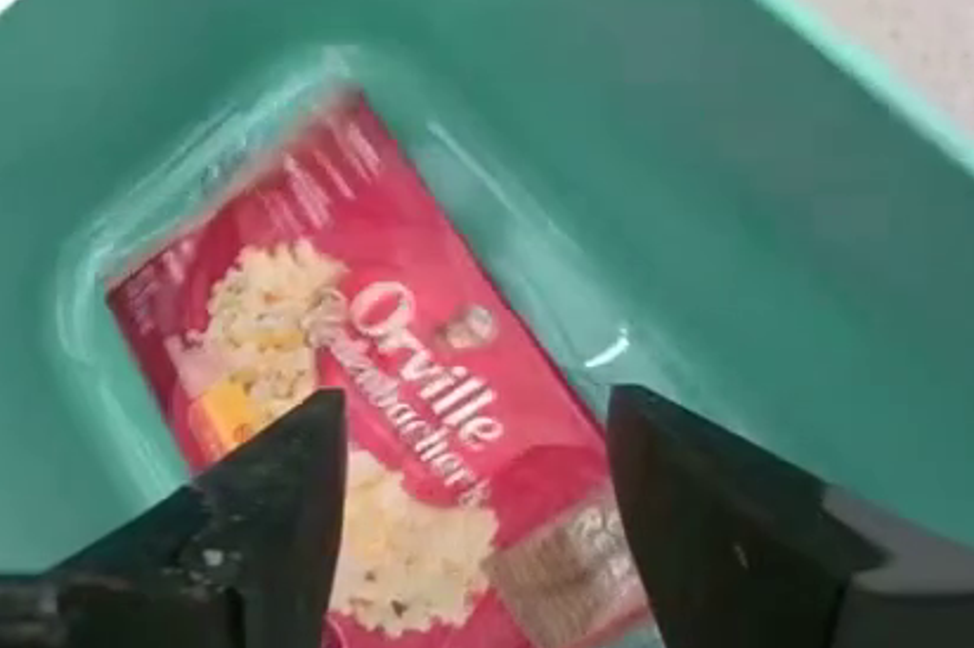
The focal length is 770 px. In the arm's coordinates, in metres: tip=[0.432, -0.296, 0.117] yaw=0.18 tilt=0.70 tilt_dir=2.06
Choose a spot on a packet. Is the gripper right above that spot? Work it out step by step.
Packet: at (320, 289)
Where the gripper would land: (529, 463)
Offset right in the image ≈ -0.056 m
Offset up in the image ≈ 0.049 m
Image right, in the arm's axes = (cos(yaw), sin(yaw)) = (cos(0.18), sin(0.18)) = (0.984, 0.179)
Image up, in the arm's axes = (-sin(yaw), cos(yaw)) = (-0.179, 0.984)
Move = offset right * image right + offset up * image up = -0.056 * (0.984, 0.179) + 0.049 * (-0.179, 0.984) = (-0.064, 0.038) m
Goal = tip + move = (0.432, -0.296) + (-0.064, 0.038) = (0.368, -0.258) m
Length of the move = sqrt((-0.064)^2 + 0.038^2) = 0.074 m
Lined up (within 0.02 m)? 0.074 >= 0.02, so no
